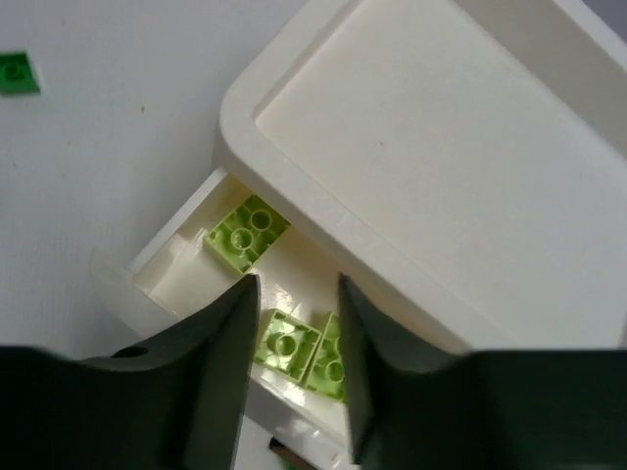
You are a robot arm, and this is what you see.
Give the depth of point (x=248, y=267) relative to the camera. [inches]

8.8

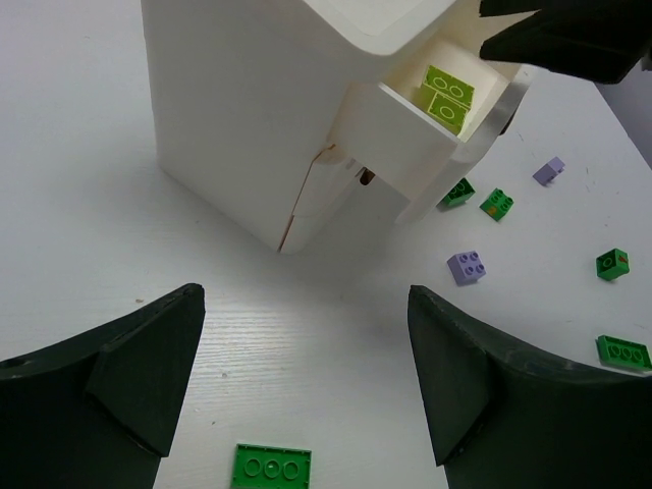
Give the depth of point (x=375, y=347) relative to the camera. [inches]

16.2

